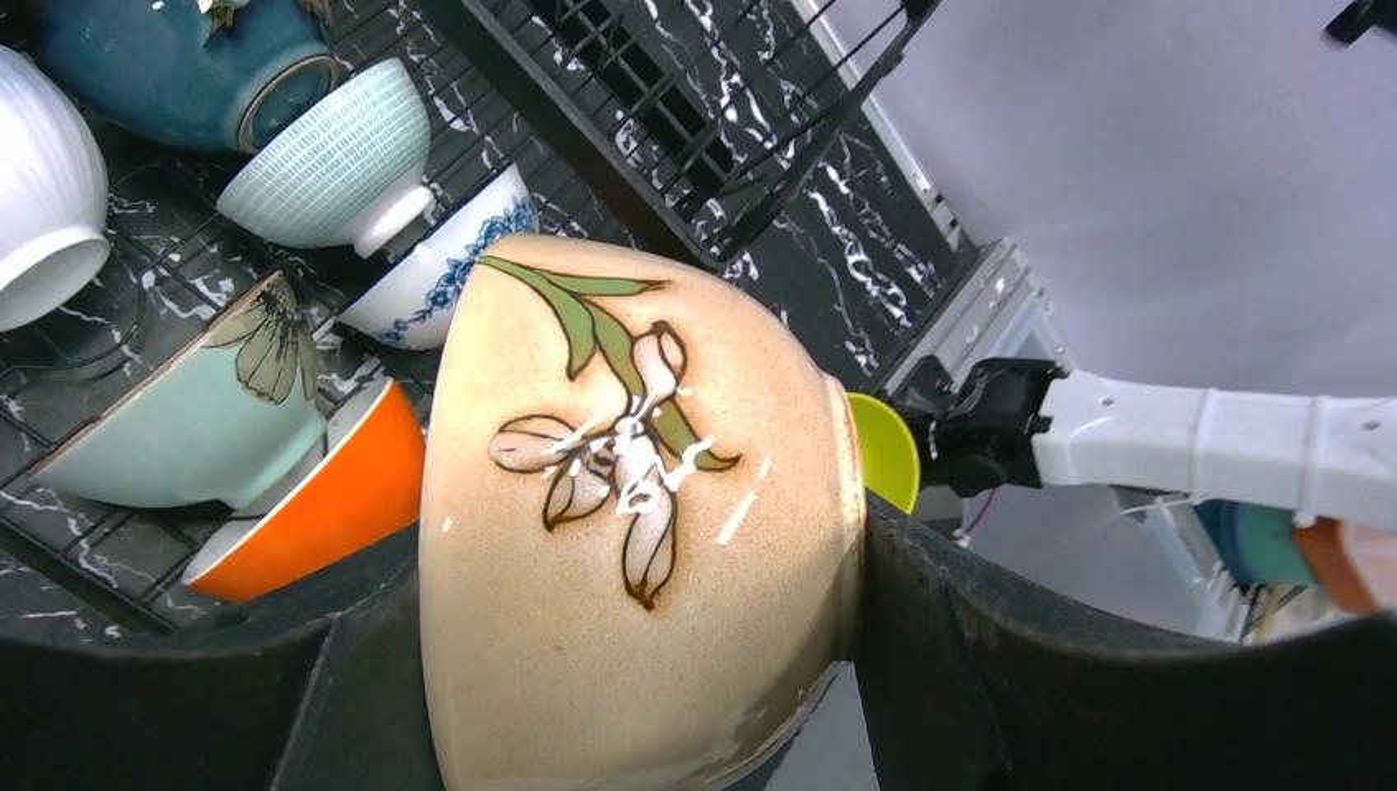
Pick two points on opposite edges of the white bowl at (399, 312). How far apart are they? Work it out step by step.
True size ≈ 9.9 cm
Opposite edges: (377, 339), (533, 202)
Size in the image = √((533 − 377)² + (339 − 202)²) = 208 px
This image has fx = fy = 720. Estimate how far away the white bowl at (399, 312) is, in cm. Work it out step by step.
Depth = focal length × true size / size in the image = 720 × 9.9 / 208 = 34.3 cm
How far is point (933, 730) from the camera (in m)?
0.086
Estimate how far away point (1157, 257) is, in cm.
65.8
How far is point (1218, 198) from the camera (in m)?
0.595
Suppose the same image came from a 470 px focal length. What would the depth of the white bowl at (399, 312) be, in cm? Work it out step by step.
Depth = focal length × true size / size in the image = 470 × 9.9 / 208 = 22.4 cm
